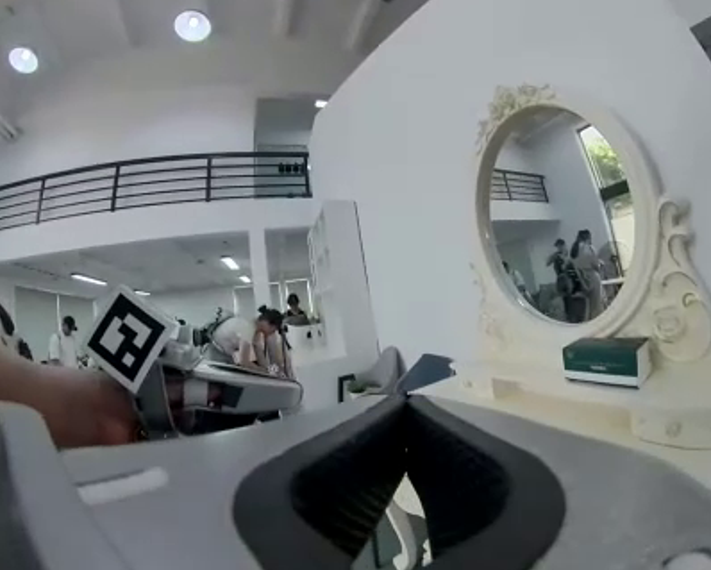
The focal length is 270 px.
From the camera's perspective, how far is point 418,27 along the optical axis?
34.98 inches

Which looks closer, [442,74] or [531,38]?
[531,38]

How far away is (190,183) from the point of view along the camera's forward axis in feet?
11.619

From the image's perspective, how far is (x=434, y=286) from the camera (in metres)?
1.087

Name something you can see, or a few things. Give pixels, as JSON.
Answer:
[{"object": "mirror", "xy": [567, 220]}]

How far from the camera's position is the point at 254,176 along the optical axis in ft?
12.330

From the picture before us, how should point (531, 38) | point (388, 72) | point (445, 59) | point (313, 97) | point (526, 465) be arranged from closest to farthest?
point (526, 465)
point (531, 38)
point (445, 59)
point (388, 72)
point (313, 97)

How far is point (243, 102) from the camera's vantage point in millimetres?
3792

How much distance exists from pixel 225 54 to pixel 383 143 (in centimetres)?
451.3

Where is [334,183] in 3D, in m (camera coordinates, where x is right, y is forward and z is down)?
(-0.214, 2.495, -0.963)

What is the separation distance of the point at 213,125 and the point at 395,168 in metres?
3.858

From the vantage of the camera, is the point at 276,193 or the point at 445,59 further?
the point at 276,193

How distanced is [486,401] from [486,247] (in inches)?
17.77

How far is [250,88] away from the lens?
381.0 cm

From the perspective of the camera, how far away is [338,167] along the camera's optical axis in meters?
2.360

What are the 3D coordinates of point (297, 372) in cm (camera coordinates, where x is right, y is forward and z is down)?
(-38.4, 174.5, 56.6)

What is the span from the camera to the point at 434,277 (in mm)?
1077

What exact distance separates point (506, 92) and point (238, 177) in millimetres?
3950
